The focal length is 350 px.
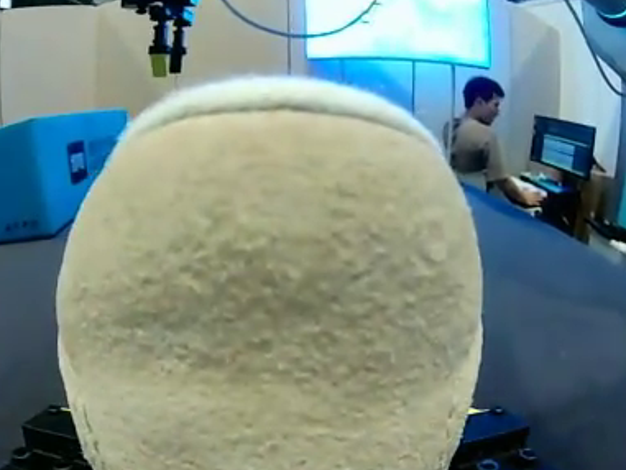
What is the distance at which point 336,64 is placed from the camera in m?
1.973

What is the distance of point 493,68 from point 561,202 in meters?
1.037

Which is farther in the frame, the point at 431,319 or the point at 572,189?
the point at 572,189

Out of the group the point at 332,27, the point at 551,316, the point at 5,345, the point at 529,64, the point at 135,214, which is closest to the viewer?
the point at 135,214

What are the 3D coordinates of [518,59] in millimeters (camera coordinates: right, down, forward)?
(1565, -1325, 2037)

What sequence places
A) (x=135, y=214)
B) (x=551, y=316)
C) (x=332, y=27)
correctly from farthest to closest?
(x=332, y=27), (x=551, y=316), (x=135, y=214)

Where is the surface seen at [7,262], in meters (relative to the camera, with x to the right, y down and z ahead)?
(-0.311, 0.022, 0.253)

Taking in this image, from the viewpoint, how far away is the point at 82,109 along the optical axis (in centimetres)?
212.2

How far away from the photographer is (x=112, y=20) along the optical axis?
197.4 cm

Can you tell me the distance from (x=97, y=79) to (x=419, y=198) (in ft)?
9.605

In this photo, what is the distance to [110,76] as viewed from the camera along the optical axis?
212.4 cm

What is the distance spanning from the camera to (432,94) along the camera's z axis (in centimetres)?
207.1

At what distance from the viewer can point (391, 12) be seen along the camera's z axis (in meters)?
1.624

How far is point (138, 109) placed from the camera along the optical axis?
7.279 ft

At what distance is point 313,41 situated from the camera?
1859 mm

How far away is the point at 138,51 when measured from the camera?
2.072 metres

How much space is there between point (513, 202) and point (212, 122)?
2.117 m

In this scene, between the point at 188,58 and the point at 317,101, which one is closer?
the point at 317,101

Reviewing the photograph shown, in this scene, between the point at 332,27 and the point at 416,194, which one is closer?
the point at 416,194

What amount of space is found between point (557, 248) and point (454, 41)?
1.691m

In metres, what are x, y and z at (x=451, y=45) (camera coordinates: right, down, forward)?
(0.763, -1.027, 1.575)

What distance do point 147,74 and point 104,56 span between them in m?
0.449

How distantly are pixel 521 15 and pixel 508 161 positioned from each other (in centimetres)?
120.2
